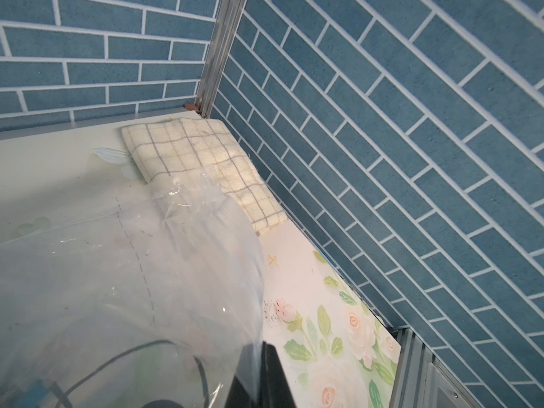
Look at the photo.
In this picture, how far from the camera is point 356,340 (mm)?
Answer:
444 millimeters
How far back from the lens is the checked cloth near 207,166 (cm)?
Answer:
42.2 centimeters
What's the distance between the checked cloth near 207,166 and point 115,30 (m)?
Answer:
0.235 meters
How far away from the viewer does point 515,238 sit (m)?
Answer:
0.368 meters
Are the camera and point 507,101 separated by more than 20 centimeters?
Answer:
yes
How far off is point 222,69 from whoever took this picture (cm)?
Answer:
54.7 centimeters
